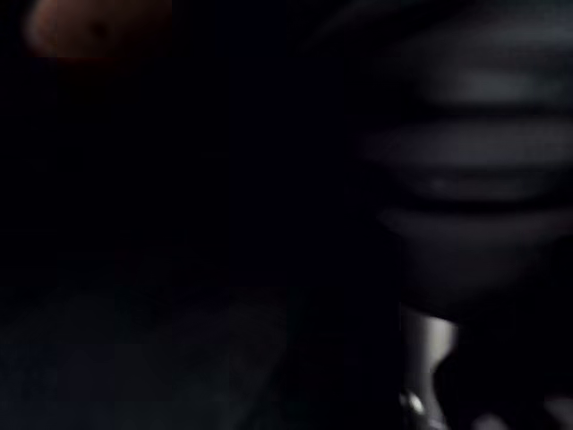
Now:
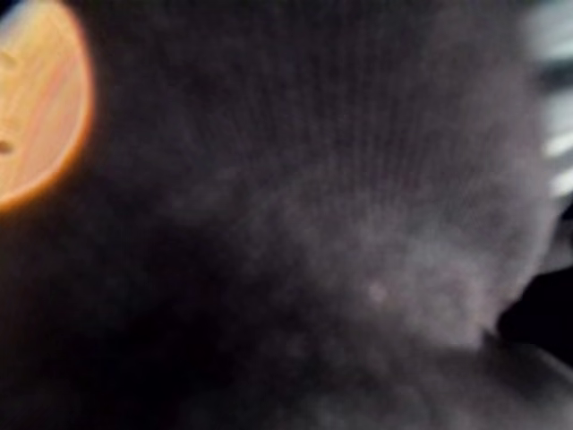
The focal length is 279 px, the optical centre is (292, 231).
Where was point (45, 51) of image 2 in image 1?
out of view
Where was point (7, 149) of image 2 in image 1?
out of view
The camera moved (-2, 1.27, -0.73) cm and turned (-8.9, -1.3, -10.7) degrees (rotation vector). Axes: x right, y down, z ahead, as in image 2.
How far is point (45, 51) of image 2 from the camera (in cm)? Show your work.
Same point in image 1: out of view, so can't triangulate
Depth by eye ≈ 6.1 cm
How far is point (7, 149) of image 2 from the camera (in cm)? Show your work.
Same point in image 1: out of view, so can't triangulate
Depth by eye ≈ 6.4 cm
